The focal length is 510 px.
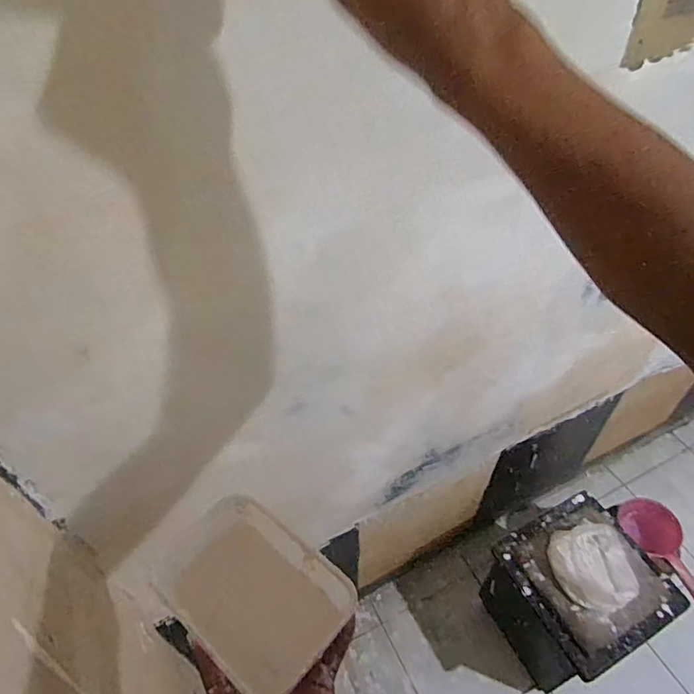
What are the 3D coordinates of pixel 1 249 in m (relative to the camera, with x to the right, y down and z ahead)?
(-0.261, -0.074, 0.385)

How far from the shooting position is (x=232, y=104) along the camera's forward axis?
1.278 feet

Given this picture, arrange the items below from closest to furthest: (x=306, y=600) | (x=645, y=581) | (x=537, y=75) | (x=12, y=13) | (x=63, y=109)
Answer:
(x=537, y=75), (x=12, y=13), (x=63, y=109), (x=306, y=600), (x=645, y=581)

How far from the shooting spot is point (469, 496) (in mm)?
1308

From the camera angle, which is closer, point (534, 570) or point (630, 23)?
point (630, 23)

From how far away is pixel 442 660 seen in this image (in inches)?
53.83

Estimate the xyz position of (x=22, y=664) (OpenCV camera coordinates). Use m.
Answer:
(-0.271, 0.265, 0.426)

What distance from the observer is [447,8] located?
0.237 metres

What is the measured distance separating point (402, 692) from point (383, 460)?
74.2cm

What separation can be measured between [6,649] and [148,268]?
0.330 meters

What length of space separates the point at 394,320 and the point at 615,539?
2.719 ft

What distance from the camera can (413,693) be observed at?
4.138ft

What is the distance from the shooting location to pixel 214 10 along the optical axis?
13.52 inches

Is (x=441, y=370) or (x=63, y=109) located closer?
(x=63, y=109)

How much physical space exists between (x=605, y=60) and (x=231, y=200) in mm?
422

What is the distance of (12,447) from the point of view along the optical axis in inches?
19.81

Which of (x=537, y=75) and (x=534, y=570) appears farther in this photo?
(x=534, y=570)

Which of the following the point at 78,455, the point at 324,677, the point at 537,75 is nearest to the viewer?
the point at 537,75

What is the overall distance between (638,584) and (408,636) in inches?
23.34

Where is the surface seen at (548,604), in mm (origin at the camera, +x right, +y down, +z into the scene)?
(420, 536, 1061)

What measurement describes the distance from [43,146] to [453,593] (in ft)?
4.823

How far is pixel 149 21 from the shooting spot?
33.4cm

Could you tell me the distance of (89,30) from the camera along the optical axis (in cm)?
32.0
